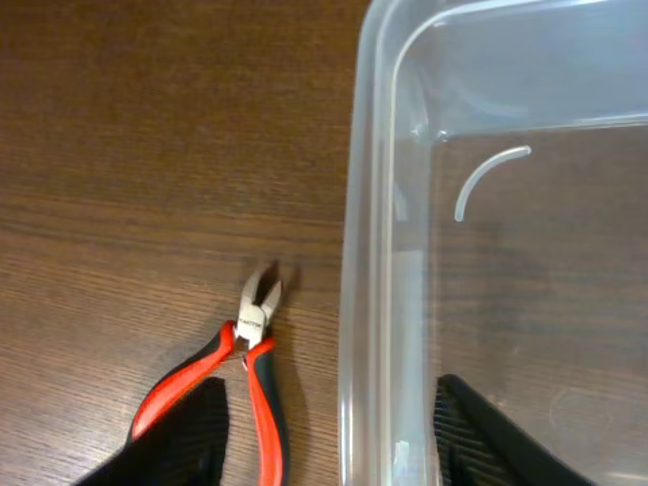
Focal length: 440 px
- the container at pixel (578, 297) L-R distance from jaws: right 9 cm
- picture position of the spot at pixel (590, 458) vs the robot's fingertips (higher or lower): lower
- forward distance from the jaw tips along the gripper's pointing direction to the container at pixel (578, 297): 7 cm
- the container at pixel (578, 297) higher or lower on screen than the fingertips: higher
